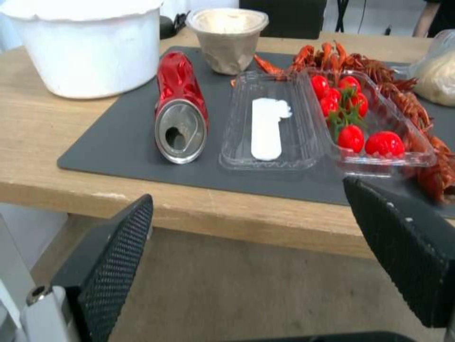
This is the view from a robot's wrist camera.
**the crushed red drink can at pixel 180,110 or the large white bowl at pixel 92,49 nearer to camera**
the crushed red drink can

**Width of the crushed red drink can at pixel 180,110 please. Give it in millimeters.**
51 mm

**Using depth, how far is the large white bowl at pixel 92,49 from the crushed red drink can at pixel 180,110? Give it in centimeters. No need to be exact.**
18 cm

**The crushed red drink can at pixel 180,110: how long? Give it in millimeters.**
127 mm

